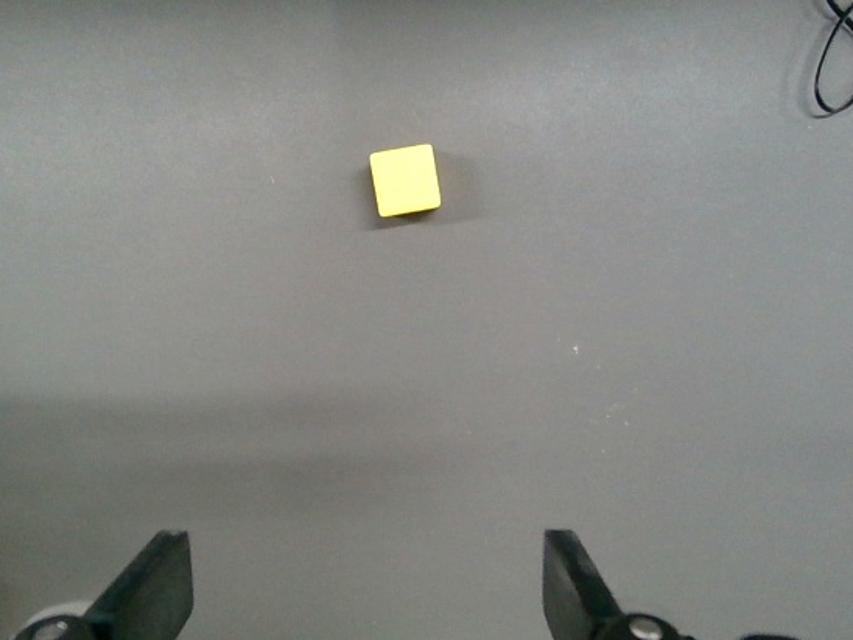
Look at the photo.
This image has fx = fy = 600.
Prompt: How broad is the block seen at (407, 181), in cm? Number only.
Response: 4.8

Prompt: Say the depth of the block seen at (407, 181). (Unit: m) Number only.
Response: 0.469

